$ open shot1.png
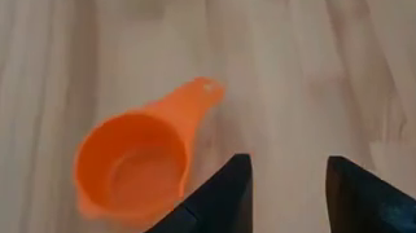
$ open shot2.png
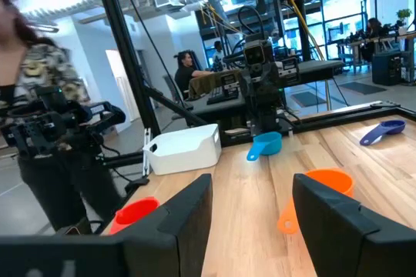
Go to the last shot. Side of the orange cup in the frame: right.
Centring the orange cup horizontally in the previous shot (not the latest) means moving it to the right.
